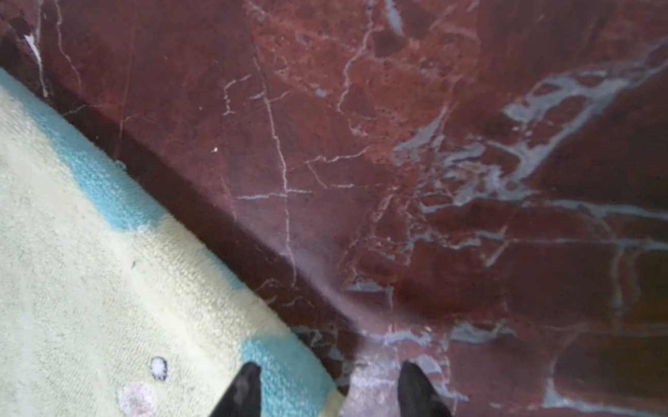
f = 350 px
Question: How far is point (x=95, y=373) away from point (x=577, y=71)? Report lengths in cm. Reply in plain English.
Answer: ~20.9 cm

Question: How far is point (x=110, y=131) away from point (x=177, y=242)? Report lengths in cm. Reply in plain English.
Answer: ~5.7 cm

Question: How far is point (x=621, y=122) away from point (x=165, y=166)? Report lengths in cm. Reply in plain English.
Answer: ~15.0 cm

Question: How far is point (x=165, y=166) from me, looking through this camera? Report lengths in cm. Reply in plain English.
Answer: 13.6 cm from the camera.

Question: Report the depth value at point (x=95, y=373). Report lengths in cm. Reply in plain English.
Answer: It's about 15.5 cm away.

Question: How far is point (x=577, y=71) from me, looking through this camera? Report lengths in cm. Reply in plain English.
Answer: Its depth is about 9.5 cm.

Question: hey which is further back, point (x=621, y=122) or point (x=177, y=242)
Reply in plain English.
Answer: The farther one is point (x=177, y=242).

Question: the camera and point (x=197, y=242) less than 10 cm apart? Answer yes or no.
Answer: no

